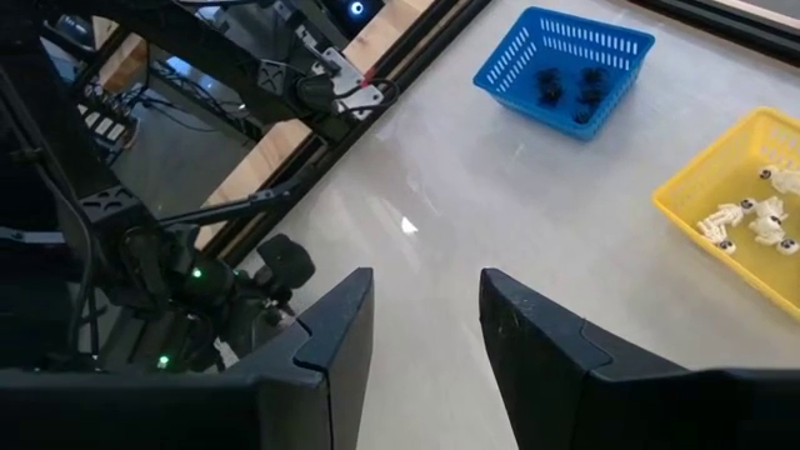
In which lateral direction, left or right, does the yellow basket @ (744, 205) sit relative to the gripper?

right

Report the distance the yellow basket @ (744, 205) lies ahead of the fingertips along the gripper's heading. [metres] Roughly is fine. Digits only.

0.23

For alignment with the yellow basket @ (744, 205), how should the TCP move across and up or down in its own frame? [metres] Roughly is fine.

right by 0.28, down by 0.05

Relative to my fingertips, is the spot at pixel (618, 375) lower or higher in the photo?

lower

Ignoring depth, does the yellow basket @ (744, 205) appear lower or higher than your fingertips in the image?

higher

